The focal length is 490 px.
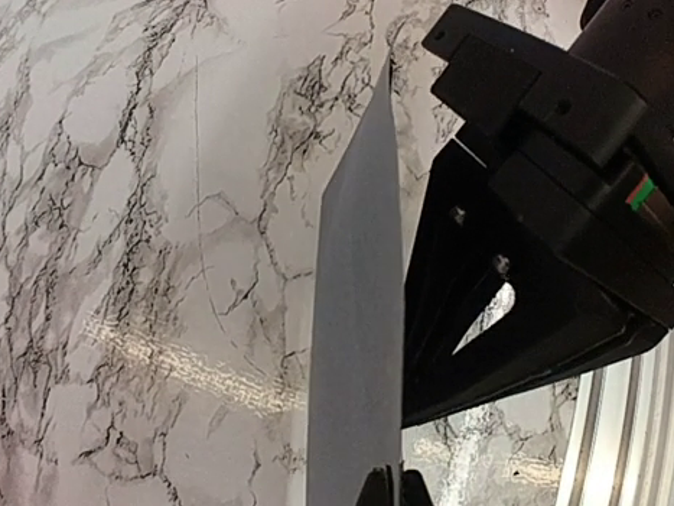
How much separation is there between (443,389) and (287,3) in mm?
312

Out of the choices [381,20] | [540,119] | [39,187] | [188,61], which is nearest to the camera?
[540,119]

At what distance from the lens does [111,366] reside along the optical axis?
0.235 meters

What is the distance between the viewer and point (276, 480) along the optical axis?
0.224 metres

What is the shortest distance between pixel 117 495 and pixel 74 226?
0.150 m

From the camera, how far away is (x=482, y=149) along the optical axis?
0.379 feet

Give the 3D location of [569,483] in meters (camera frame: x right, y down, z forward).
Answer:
(0.129, 0.133, 0.234)

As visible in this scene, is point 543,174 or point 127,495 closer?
point 543,174

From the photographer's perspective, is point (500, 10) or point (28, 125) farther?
point (500, 10)

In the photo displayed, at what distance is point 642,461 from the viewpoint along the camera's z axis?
24.1 centimetres

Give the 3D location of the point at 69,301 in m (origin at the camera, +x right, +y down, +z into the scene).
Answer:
(-0.149, 0.027, 0.244)

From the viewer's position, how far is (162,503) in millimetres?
214

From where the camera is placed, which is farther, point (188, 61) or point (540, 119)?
point (188, 61)

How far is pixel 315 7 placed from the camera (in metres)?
0.332

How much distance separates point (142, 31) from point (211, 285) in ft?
0.657

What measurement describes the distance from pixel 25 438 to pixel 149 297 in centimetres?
10.8

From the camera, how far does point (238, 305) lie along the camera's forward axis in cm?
25.3

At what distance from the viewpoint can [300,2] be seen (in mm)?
334

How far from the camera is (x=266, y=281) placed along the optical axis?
25.9 centimetres

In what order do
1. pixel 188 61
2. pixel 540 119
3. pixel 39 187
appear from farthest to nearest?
1. pixel 188 61
2. pixel 39 187
3. pixel 540 119

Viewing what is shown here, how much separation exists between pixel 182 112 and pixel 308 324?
0.509ft

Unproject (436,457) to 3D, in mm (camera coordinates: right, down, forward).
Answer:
(50, 106, 234)

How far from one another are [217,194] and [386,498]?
0.729 feet
